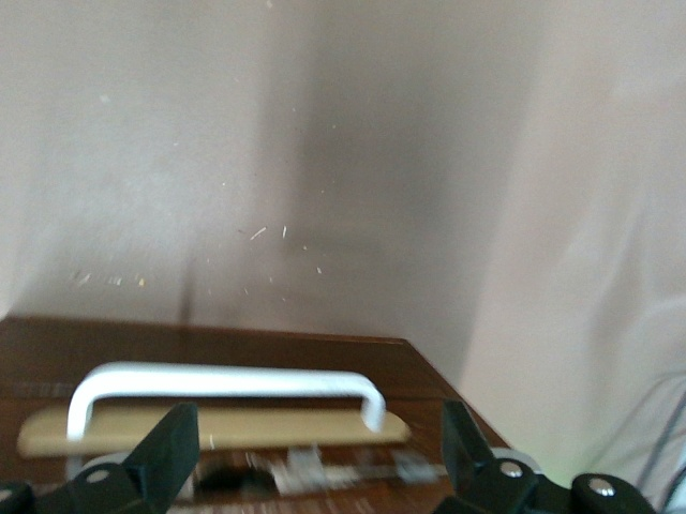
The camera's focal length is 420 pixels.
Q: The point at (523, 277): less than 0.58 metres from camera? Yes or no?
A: Yes.
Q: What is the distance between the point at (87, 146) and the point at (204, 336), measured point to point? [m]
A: About 0.174 metres.
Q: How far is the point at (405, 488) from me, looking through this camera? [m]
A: About 0.217 metres.
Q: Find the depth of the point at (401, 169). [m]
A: About 0.385 metres.
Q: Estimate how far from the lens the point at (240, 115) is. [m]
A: About 0.336 metres.
